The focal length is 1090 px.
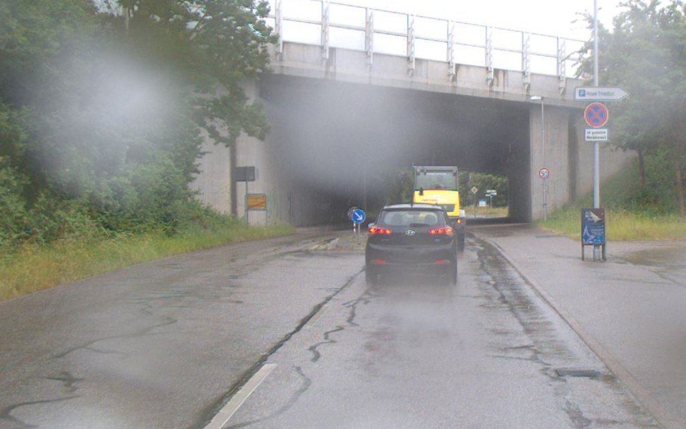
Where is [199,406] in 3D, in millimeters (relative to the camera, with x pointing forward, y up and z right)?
(8163, -1344, -1050)

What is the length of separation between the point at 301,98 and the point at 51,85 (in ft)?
124

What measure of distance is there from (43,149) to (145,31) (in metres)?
19.2

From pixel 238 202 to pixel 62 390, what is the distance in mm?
45119

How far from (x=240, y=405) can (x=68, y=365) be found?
9.28ft

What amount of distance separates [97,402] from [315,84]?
49098mm

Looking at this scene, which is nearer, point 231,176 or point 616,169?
point 231,176

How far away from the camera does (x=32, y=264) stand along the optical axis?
19.4m

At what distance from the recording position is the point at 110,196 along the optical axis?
98.9 feet

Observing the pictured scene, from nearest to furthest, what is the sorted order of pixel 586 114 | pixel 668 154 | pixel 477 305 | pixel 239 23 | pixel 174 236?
1. pixel 477 305
2. pixel 586 114
3. pixel 174 236
4. pixel 239 23
5. pixel 668 154

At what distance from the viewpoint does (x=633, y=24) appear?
56.8 meters

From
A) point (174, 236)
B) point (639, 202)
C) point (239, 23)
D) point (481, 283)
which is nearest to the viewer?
point (481, 283)

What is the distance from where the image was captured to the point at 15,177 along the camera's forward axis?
71.5 ft

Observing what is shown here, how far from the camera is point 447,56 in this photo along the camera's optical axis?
58.5m

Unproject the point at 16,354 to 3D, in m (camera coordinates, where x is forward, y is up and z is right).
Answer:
(10.89, -1.29, -3.15)

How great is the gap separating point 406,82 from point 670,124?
46.8 feet

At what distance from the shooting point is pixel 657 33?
1812 inches

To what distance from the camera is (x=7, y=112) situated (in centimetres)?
2203

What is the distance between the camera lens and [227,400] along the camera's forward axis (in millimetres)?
8117

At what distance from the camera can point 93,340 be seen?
39.4ft

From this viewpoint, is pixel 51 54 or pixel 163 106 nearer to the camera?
pixel 51 54

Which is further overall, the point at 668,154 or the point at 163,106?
the point at 668,154

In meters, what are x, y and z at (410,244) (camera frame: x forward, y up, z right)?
(19.60, -0.52, 1.22)
